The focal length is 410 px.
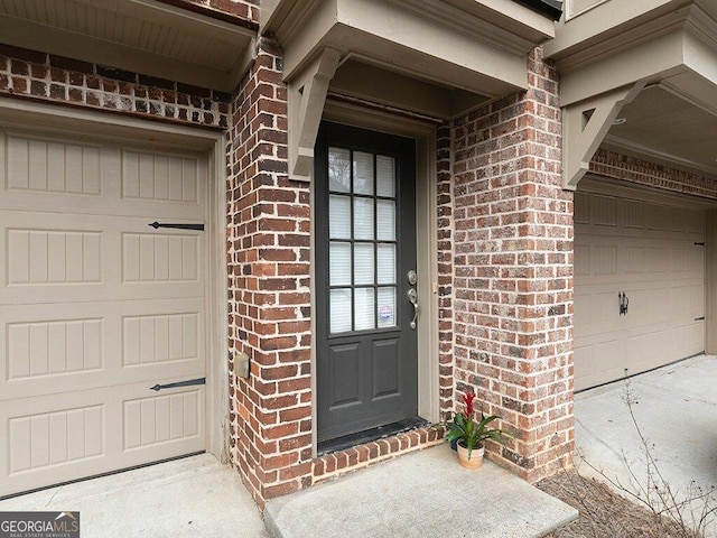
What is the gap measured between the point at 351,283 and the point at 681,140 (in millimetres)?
3077

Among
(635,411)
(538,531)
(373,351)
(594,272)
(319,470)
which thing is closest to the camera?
(538,531)

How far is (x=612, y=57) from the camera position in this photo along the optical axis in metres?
2.14

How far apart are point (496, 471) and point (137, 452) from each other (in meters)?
2.05

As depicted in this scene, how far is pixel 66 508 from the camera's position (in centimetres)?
204

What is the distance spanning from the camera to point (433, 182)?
8.99ft

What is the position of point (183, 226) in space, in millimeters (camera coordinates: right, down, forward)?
(-1049, -251, 2482)

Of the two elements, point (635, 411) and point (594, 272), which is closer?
point (635, 411)

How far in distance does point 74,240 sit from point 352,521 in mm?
2014

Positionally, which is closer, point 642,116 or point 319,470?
point 319,470

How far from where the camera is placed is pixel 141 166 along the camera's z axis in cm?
238

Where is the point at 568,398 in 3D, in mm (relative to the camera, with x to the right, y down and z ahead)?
(1239, 763, 2447)

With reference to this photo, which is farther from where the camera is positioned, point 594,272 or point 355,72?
point 594,272

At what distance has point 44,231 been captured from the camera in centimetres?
216

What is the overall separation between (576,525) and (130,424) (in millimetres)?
2384

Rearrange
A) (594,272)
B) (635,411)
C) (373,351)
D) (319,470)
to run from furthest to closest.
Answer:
(594,272), (635,411), (373,351), (319,470)

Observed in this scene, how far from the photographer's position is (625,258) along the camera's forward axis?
4.30 m

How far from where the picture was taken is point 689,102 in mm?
2453

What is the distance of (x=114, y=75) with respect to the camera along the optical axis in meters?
2.11

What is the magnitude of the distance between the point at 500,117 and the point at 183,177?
191cm

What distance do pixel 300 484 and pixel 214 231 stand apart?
4.90 ft

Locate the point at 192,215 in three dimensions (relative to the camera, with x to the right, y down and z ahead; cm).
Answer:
(-101, -32, 252)

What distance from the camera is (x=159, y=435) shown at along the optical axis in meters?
2.45
